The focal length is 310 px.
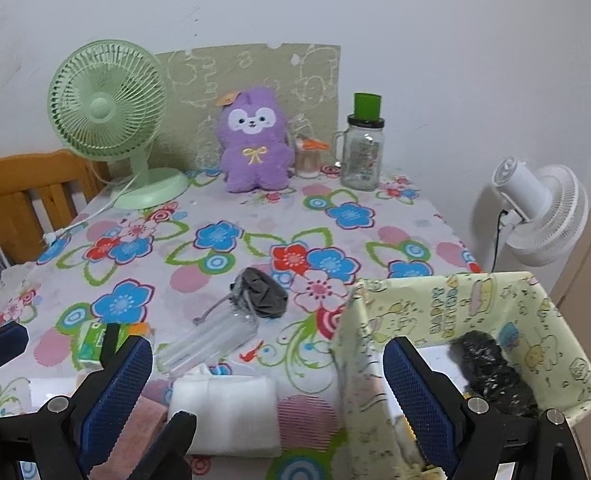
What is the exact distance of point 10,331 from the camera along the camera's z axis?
10.4 centimetres

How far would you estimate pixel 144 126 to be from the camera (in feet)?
1.462

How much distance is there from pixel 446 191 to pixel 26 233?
48.93 inches

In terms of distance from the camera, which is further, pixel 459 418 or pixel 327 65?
pixel 327 65

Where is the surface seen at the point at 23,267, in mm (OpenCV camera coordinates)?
(-613, 56, 502)

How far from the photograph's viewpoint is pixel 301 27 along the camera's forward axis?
54.5cm

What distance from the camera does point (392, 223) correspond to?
0.503m

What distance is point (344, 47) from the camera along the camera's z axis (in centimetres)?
57.4

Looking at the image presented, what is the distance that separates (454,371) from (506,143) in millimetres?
747

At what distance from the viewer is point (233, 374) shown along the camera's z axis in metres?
0.267

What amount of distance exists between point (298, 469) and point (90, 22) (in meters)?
0.860

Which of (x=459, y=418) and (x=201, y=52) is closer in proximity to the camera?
(x=459, y=418)

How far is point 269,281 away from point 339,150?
0.486m

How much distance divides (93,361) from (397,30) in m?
0.790

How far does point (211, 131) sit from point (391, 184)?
41.4cm

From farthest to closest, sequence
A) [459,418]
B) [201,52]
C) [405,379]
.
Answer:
[201,52] → [405,379] → [459,418]

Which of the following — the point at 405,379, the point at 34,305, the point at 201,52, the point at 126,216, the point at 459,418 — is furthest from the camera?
the point at 201,52

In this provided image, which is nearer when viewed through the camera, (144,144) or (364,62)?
(144,144)

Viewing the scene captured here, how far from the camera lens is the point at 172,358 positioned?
274 mm

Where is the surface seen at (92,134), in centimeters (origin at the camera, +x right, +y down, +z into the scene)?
(-32.7, -17.8, 40.9)

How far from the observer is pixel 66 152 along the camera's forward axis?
588 millimetres

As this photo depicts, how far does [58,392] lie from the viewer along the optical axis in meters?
0.205

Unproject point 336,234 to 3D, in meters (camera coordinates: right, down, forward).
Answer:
(0.062, -0.008, 0.469)
